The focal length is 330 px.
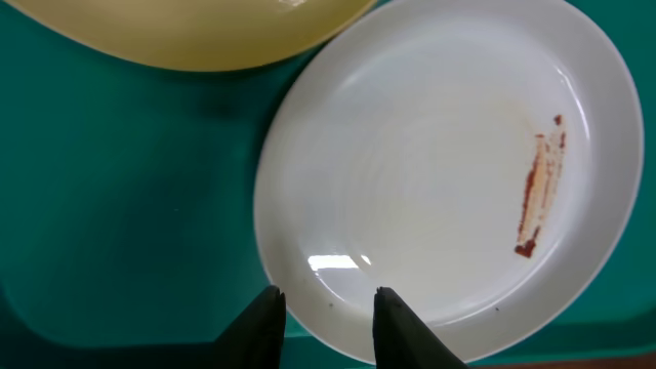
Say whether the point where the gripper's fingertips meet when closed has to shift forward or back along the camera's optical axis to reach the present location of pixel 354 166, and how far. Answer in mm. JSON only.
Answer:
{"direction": "forward", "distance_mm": 64}

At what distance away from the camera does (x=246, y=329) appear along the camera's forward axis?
0.068 m

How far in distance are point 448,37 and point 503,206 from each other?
0.301 ft

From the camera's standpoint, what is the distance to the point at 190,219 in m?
0.157

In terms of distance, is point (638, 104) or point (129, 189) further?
point (638, 104)

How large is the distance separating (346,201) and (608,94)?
0.142 m

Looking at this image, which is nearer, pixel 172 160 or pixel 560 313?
pixel 172 160

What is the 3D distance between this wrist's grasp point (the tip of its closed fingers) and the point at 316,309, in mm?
83

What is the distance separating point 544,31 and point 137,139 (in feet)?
0.620

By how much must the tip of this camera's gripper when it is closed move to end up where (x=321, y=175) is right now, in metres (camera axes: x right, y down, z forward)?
(-0.003, -0.038, 0.063)

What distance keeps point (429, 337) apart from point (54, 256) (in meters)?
0.170

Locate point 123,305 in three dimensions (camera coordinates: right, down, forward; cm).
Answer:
(-10.3, 6.0, 16.4)

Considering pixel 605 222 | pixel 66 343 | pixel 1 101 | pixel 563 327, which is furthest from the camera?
pixel 563 327

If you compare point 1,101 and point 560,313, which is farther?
point 560,313

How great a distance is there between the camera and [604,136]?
0.173 m

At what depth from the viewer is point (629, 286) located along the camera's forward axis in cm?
21.4

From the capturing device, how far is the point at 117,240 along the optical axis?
15.4 cm

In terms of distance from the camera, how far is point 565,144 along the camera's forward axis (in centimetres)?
17.2

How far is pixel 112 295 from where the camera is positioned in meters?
0.161

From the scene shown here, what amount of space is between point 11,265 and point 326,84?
0.540 feet

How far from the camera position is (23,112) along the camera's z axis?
0.133 metres

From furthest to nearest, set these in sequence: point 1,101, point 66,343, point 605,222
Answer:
point 605,222, point 66,343, point 1,101

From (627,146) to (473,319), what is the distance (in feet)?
0.414

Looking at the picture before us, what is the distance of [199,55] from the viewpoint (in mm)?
124

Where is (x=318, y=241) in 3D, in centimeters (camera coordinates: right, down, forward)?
(-0.6, 2.8, 16.7)

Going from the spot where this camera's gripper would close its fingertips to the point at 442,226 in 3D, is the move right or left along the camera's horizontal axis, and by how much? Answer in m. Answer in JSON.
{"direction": "right", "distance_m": 0.060}

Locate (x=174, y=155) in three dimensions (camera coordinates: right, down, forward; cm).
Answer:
(-6.9, -1.3, 14.7)
